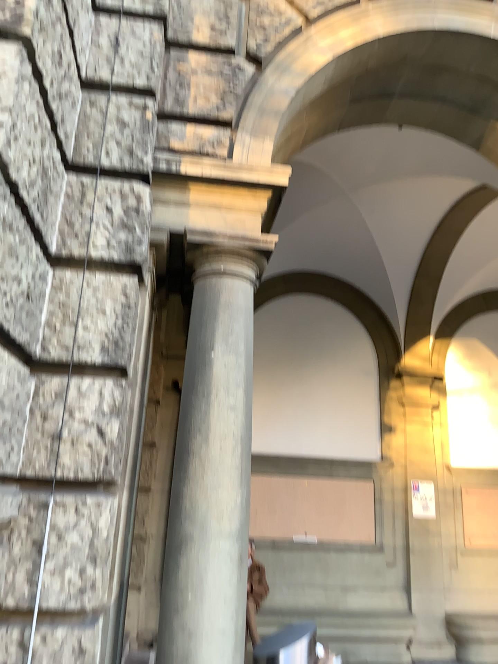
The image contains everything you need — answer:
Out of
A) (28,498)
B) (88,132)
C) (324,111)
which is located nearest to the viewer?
(28,498)

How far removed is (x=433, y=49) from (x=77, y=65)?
7.87ft

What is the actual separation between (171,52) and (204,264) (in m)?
1.29

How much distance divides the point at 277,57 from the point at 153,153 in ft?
3.73

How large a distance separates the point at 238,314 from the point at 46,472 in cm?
121

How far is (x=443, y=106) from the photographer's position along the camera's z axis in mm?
4426

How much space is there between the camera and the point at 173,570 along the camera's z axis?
8.50 feet

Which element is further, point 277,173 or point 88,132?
point 277,173

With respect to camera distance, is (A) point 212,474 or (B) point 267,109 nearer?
(A) point 212,474

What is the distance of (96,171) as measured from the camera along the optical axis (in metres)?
2.75

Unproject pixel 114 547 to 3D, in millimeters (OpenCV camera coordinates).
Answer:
(-575, 955, 2373)

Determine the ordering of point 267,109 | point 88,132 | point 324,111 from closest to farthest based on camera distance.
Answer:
point 88,132 < point 267,109 < point 324,111

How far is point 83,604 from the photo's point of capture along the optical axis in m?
2.22

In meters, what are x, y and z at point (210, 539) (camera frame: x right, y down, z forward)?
(-0.18, 1.01, 2.59)

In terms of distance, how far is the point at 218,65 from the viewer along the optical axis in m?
3.29

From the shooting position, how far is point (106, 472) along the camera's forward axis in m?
2.40

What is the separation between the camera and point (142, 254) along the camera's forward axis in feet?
9.02

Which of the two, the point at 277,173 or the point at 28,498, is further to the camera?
the point at 277,173

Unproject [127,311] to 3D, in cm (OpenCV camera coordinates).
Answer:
(-59, -7, 269)

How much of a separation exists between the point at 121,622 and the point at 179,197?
8.45 feet

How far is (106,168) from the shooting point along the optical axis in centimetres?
279

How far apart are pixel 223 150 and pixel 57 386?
161 cm

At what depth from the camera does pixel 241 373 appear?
283 centimetres
